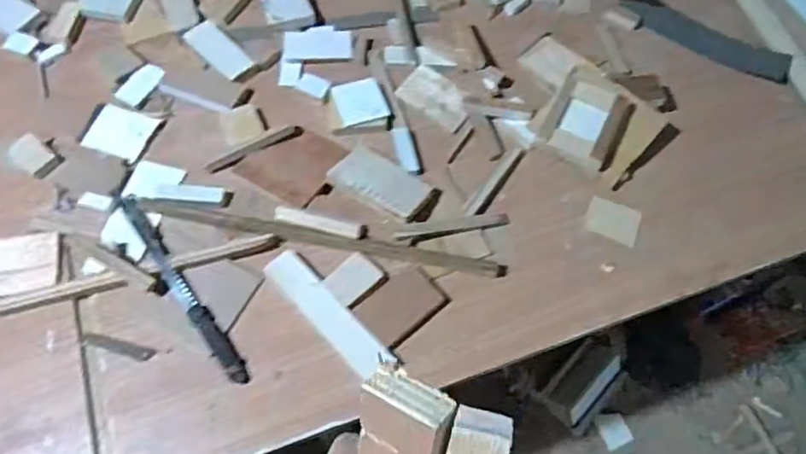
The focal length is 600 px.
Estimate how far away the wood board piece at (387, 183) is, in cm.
81.3
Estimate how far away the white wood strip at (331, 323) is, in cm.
74.1
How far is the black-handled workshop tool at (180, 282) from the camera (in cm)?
75.5
